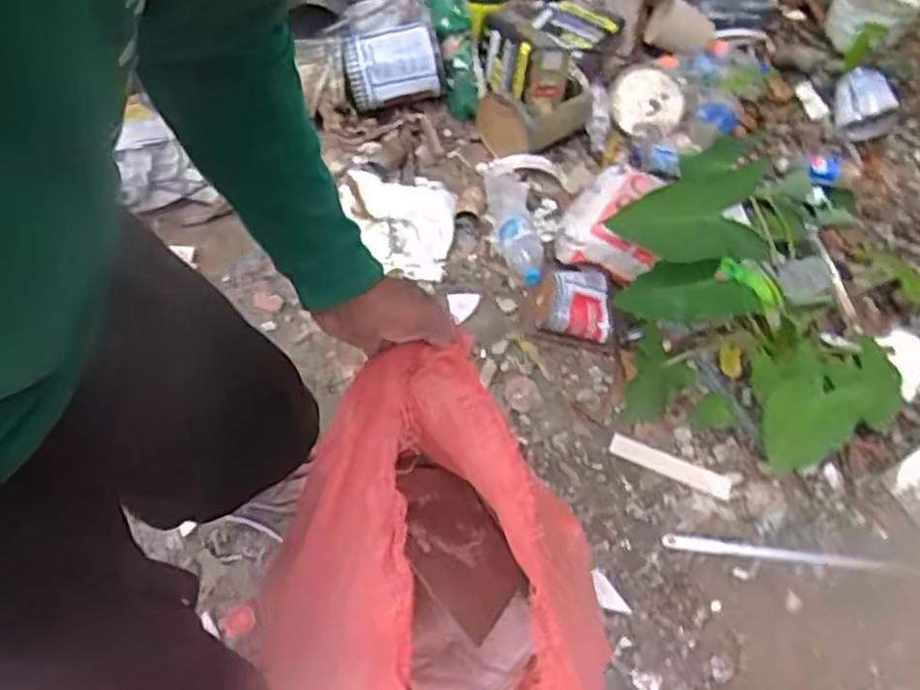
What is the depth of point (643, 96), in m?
1.770
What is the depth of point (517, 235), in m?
1.492
